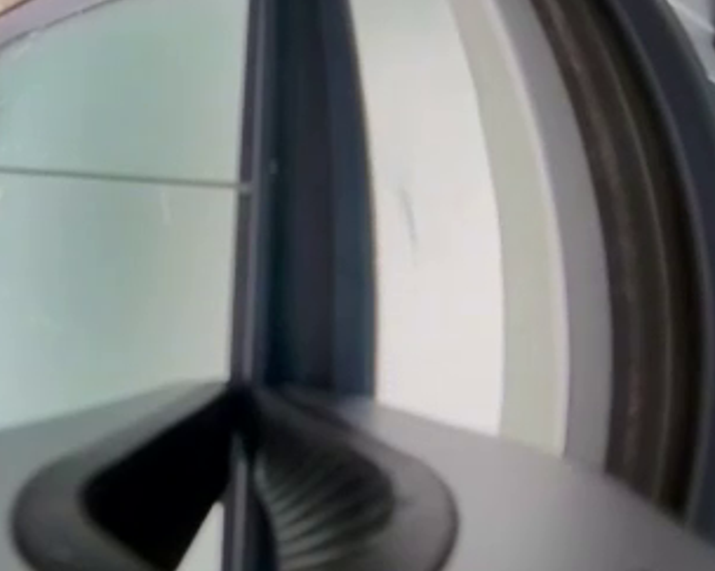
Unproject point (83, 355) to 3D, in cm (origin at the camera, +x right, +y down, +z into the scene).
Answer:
(-24.7, 7.9, 26.9)

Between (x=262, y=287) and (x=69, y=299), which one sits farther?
(x=69, y=299)

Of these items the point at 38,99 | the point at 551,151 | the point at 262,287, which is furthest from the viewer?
the point at 38,99

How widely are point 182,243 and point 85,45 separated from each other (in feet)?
1.120

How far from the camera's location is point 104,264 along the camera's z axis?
27.5 centimetres

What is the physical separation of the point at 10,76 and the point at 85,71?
7.51 inches

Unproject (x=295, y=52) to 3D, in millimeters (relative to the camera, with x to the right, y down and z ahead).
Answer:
(-21, -95, 125)

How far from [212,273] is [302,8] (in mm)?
211

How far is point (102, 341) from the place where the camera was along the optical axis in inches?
10.60

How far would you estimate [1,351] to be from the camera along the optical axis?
0.268m

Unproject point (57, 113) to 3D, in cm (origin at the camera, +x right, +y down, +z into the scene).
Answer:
(-35.8, -20.3, 29.3)

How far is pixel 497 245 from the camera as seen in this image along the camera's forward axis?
27.1 centimetres

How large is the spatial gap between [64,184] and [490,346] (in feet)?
1.418

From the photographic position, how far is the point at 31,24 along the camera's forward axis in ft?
0.959

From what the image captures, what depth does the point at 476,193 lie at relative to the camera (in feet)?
0.899

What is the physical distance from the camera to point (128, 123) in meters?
0.287

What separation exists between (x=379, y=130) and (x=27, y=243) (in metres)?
0.393

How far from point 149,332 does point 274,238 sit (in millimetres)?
216

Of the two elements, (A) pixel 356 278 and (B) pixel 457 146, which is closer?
(A) pixel 356 278

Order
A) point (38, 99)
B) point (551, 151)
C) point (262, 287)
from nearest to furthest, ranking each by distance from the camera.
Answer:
point (262, 287) → point (551, 151) → point (38, 99)

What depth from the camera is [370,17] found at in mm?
290

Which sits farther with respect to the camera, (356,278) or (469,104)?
(469,104)

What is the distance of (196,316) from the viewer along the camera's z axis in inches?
10.66
